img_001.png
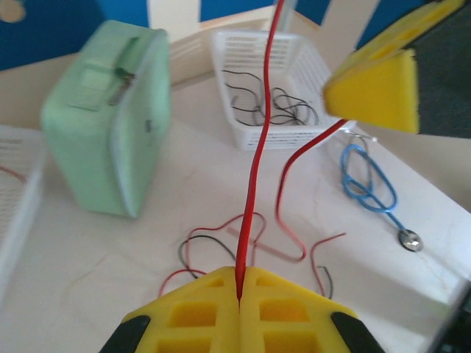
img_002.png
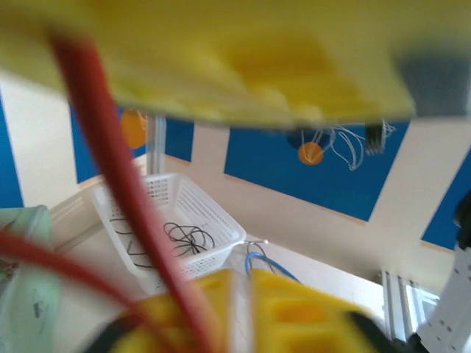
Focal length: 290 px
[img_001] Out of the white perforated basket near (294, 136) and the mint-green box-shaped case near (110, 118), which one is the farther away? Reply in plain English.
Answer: Probably the white perforated basket.
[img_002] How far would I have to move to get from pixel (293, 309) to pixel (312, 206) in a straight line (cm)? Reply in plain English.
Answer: Roughly 73.9 cm in a straight line.
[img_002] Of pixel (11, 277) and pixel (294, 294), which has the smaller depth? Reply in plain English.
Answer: Pixel (294, 294) is nearer.
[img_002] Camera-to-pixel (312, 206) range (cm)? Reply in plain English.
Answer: The camera is 78.3 cm from pixel (312, 206).
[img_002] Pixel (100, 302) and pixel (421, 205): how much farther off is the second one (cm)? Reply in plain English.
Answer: Depth difference is 11.4 cm.
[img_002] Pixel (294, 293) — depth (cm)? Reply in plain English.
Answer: 7.3 cm or so.
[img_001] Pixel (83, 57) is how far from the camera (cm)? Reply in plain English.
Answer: Roughly 34.8 cm from the viewpoint.
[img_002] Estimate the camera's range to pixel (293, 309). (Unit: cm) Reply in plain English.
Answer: Somewhere near 7.2 cm.
